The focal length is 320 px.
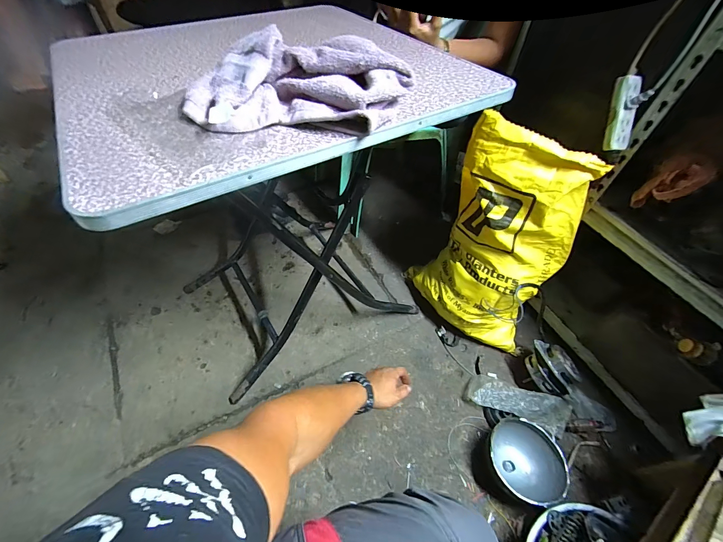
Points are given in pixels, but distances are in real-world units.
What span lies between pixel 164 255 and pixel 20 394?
51.1 centimetres

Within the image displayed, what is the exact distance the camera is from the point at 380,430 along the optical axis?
825 mm

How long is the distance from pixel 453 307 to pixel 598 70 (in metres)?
0.642

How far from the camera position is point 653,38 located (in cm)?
60.9

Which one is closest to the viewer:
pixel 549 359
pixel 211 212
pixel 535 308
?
pixel 549 359

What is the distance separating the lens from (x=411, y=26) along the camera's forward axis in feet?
2.303

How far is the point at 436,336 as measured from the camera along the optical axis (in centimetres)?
100.2

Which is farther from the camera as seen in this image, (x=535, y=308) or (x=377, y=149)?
(x=377, y=149)

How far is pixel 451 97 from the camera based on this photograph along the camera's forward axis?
44.8cm

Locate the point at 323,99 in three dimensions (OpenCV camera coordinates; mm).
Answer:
(-45, -205, 387)

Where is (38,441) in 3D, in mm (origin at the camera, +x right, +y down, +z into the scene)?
(-746, 393, 748)

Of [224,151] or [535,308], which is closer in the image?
[224,151]

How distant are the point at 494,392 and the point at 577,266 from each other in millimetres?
440

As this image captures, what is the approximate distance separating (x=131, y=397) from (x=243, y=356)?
0.279 m

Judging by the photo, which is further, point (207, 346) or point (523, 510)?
point (207, 346)

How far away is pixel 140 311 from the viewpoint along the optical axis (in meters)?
0.970

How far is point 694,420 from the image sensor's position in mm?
573

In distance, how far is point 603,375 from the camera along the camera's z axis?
2.958 feet

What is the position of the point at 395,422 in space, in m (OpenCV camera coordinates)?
(0.088, 0.393, 0.840)

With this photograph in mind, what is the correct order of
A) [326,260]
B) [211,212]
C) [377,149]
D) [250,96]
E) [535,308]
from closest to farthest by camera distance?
[250,96]
[326,260]
[535,308]
[211,212]
[377,149]

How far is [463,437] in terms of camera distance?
828mm

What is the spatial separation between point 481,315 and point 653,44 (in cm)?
66.5

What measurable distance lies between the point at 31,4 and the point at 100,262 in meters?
1.541
